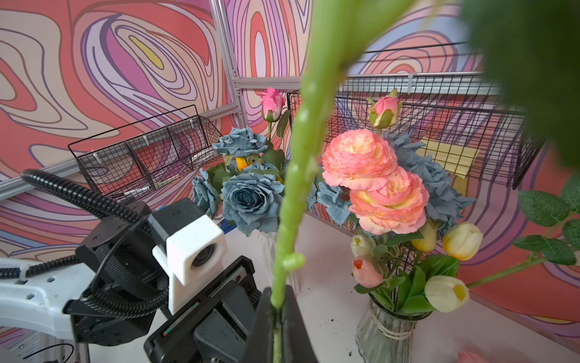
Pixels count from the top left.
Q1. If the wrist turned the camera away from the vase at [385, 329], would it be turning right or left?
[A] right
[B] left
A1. B

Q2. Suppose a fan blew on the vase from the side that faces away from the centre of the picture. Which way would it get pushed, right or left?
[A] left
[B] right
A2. A

